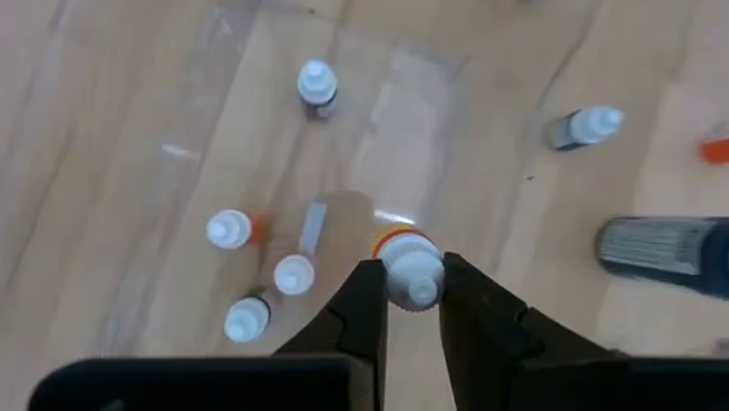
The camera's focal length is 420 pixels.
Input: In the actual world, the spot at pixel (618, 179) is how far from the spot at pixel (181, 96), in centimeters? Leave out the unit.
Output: 24.9
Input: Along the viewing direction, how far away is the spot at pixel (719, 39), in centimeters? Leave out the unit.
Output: 24.4
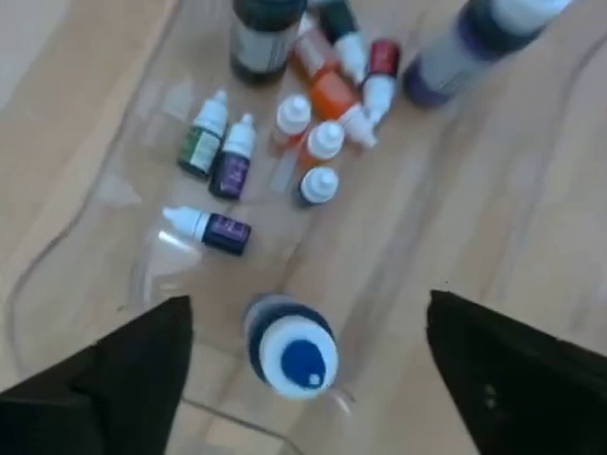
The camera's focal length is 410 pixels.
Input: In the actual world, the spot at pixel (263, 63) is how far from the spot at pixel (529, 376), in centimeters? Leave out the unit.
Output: 19.0
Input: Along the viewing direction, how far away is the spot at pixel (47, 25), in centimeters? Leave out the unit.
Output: 22.2
